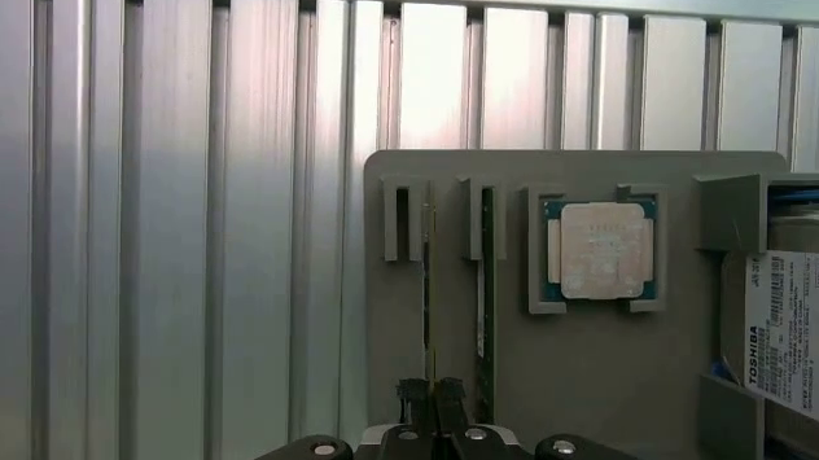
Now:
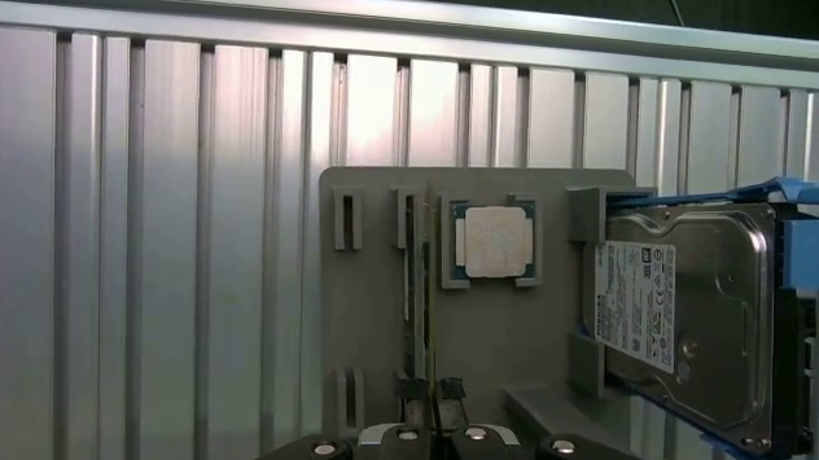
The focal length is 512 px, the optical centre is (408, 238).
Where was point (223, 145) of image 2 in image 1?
[241, 126]
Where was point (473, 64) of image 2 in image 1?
[568, 12]
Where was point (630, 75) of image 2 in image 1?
[784, 24]
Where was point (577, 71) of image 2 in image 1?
[710, 20]
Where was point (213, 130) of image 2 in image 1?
[228, 105]
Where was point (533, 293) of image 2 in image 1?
[653, 321]
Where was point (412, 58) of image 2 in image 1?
[487, 7]
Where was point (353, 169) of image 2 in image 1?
[409, 152]
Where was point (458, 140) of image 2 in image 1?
[546, 117]
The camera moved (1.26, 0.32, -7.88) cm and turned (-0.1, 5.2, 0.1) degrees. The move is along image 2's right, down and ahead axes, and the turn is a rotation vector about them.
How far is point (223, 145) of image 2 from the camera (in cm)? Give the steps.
Match in image 1: (241, 126)
Lens distortion: small
With the camera's turn undone = (241, 126) rotated by (0.1, -5.2, -0.1) degrees = (188, 121)
Shift in x = 188 - 223 = -35 px
Pixels from centre = 188 - 408 = -220 px
Depth = (focal length * move right - pixels from centre * move ahead) / shift = (512 * 1.26 - (-220) * (-7.88)) / (-35) = (645.12 - 1733.6) / (-35) = -1088.48 / (-35) = 31.1 cm
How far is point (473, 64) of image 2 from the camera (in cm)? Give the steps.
Match in image 1: (568, 12)
Lens distortion: small
With the camera's turn undone = (568, 12) rotated by (0.1, -5.2, -0.1) degrees = (518, 16)
Shift in y = 16 - 64 = -48 px
Pixels from centre = 16 - 238 = -222 px
Depth = (focal length * move down - pixels from centre * move ahead) / shift = (512 * 0.32 - (-222) * (-7.88)) / (-48) = (163.84 - 1749.36) / (-48) = -1585.52 / (-48) = 33.0 cm
